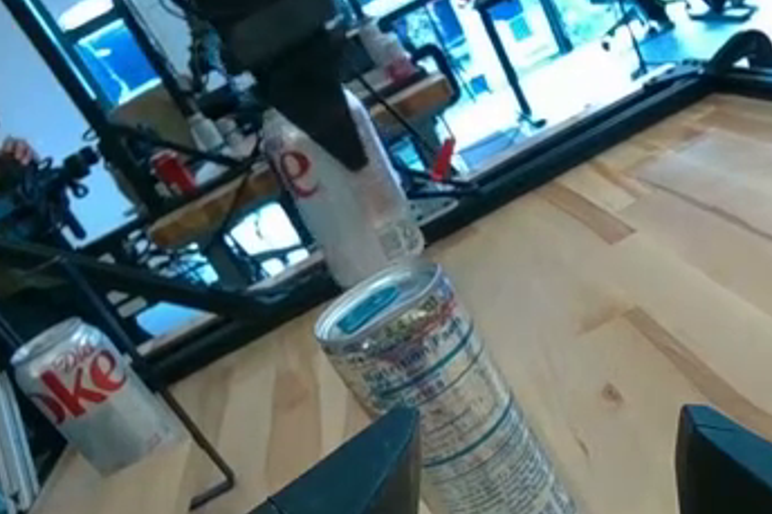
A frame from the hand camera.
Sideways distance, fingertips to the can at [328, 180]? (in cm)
It's 11.3 centimetres to the left.
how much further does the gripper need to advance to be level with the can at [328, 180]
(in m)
Approximately 0.343 metres.
